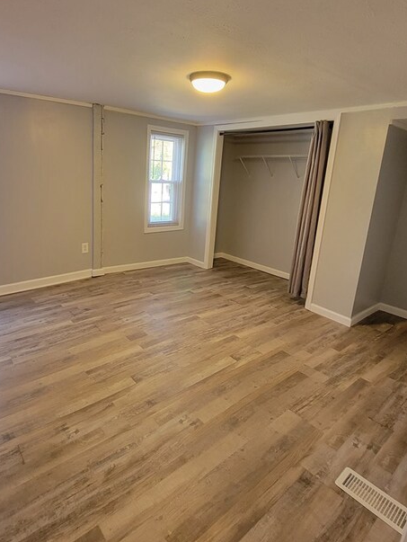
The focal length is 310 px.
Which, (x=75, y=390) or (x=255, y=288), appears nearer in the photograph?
(x=75, y=390)

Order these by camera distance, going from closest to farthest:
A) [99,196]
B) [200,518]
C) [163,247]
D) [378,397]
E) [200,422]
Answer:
[200,518], [200,422], [378,397], [99,196], [163,247]

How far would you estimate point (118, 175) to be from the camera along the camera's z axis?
13.9 ft

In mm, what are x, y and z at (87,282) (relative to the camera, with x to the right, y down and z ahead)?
(-1594, 143, 4202)

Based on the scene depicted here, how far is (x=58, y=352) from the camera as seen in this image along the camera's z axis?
260 cm

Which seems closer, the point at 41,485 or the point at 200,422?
the point at 41,485

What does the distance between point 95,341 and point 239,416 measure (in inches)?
56.0

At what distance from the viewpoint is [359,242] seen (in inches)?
133

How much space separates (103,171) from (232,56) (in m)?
2.64

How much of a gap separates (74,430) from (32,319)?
63.0 inches

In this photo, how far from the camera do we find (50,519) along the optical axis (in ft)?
4.72

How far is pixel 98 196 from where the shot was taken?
4.12 m

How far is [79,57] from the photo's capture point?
6.76ft

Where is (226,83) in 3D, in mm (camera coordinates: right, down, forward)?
(186, -1556, 2510)

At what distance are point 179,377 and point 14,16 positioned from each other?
2.48 m

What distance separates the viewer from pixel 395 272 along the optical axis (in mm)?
3962

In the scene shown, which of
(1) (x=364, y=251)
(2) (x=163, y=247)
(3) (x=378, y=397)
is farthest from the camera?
(2) (x=163, y=247)

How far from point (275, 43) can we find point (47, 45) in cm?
142

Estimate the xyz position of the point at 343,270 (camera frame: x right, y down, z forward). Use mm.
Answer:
(1510, -29, 3546)

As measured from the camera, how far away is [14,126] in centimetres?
327

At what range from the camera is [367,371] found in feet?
9.15

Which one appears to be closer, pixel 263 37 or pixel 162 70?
pixel 263 37

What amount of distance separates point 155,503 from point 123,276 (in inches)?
130
